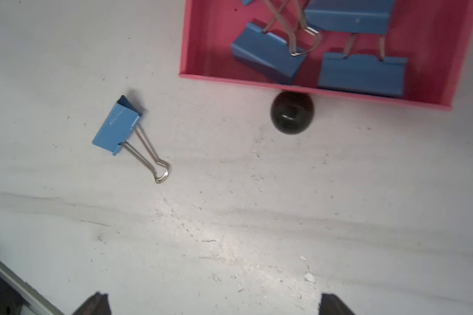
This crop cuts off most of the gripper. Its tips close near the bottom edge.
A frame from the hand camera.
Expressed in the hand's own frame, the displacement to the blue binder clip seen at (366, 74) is 0.10 m to the right, 0.05 m up and 0.12 m forward.
